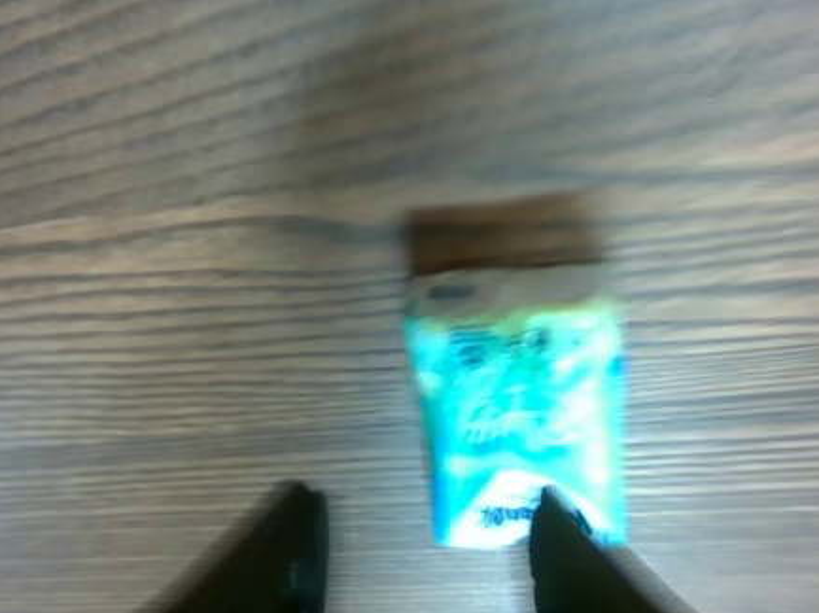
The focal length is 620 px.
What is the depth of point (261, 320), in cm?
17.4
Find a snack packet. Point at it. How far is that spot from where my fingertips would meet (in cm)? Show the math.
Where the fingertips would meet: at (416, 512), depth ≈ 9.5 cm
Snack packet: at (515, 330), depth ≈ 13.9 cm
Forward = object depth - fingertip depth = 13.9 - 9.5 = 4.4 cm
Right of the fingertips ≈ 2.2 cm
Down from the fingertips ≈ -2.6 cm
Total distance = sqrt(forward^2 + right^2 + down^2) = sqrt(4.4^2 + 2.2^2 + (-2.6)^2) = 5.6 cm
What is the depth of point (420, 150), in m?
0.15
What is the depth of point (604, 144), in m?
0.15
